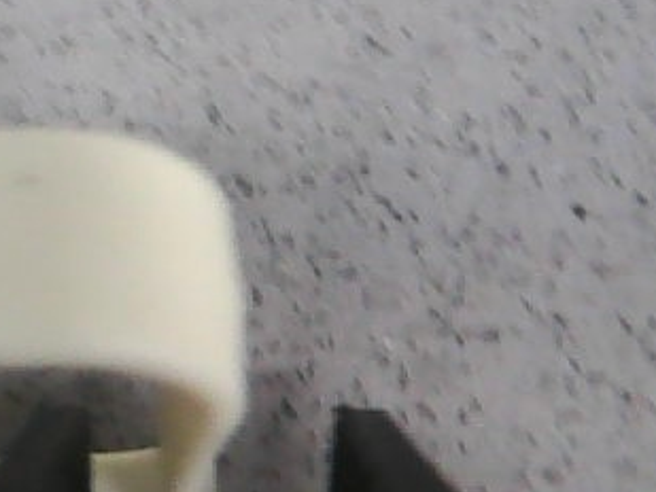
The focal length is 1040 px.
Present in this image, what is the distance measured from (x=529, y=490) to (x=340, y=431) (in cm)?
5.5

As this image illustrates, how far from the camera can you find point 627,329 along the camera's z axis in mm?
167

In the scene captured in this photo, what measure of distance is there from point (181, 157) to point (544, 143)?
62 mm

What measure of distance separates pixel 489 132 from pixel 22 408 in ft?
0.297

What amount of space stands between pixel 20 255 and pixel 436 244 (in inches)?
4.33

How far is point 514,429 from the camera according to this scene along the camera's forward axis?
0.515 ft

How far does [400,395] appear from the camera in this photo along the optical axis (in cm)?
15.7

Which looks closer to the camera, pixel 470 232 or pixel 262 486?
pixel 262 486

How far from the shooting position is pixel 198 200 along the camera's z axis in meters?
0.082

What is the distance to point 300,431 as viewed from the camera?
0.152 metres

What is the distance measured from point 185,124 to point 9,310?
0.377ft

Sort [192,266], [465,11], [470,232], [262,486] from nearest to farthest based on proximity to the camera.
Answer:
[192,266] < [262,486] < [470,232] < [465,11]

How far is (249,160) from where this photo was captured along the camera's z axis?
175 mm

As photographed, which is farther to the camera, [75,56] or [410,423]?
[75,56]

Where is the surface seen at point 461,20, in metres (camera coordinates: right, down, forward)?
(0.024, -0.041, 0.196)

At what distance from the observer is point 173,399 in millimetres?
95

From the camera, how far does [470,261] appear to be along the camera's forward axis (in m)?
0.170

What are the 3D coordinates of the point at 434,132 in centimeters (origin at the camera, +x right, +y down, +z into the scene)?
(1.8, -1.9, 18.2)

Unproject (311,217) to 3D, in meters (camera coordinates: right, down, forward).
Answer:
(-0.003, -0.005, 0.171)

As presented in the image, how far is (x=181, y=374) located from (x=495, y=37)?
13.6 cm

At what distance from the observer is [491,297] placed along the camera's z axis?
0.549 ft

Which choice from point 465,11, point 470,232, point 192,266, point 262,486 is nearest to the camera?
point 192,266

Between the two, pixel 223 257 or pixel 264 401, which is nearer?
pixel 223 257
